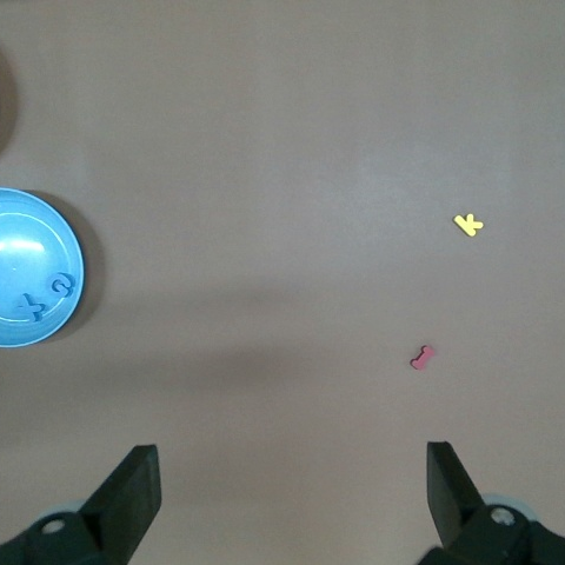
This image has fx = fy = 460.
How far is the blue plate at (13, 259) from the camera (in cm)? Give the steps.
Physical size ≈ 19.6 cm
Edge pixels: (14, 190), (14, 346)
Size in pixels = 346 - 190 = 156 px
Distance from the camera = focal length × physical size / size in pixels = 460 × 19.6 / 156 = 57.8 cm
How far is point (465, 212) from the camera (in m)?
0.589
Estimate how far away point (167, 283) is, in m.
0.592
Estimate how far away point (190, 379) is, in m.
0.604
